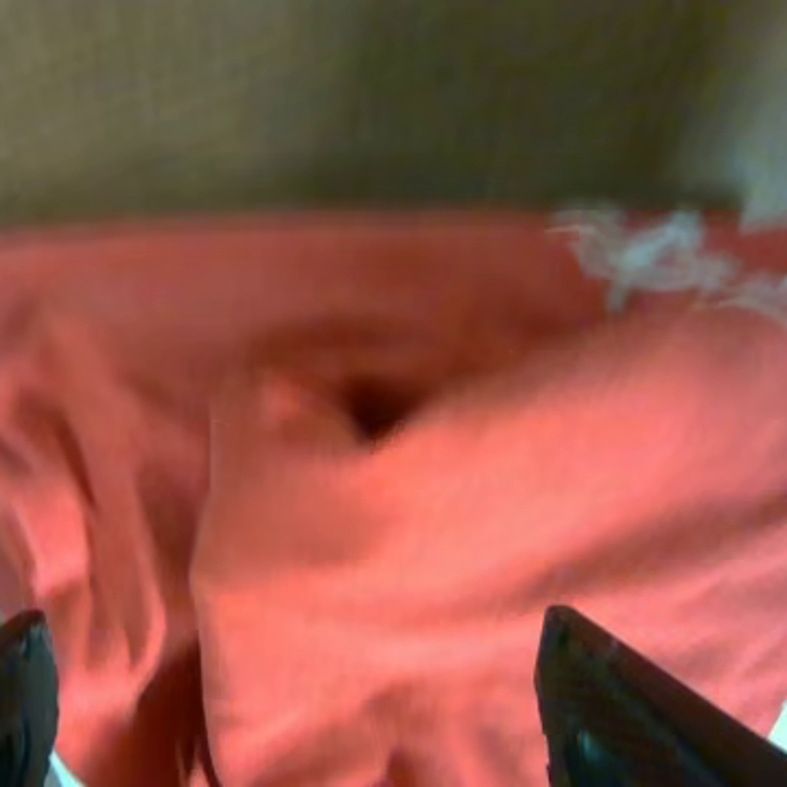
Lining up the fingers on the cloth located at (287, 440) means moving them 0.1 inches left and 0.7 inches up.
Projected onto the approach axis, the distance from the fingertips to the cloth comes to 1.0 inches.
